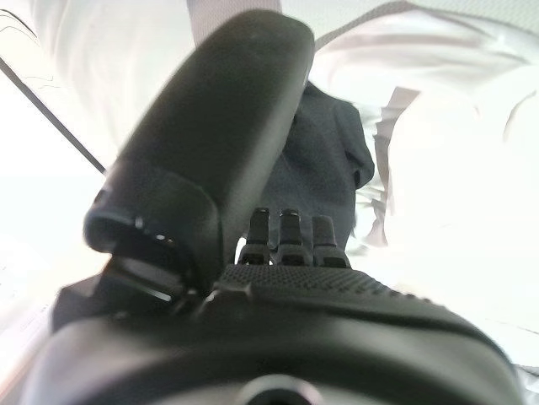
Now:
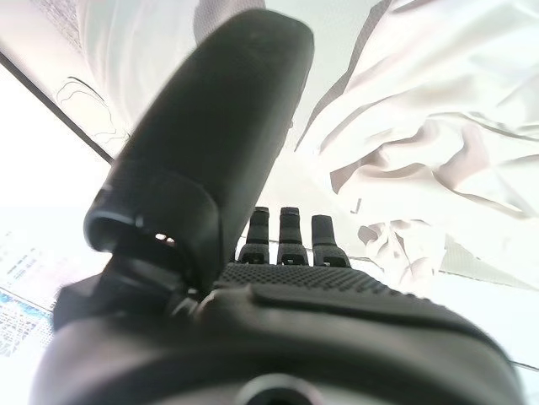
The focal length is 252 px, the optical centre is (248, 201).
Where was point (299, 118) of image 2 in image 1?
hidden
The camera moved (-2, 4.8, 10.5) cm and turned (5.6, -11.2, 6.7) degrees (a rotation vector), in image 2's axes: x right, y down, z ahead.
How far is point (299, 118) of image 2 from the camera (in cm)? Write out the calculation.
In image 1: hidden, so can't triangulate
Estimated depth: about 32.8 cm
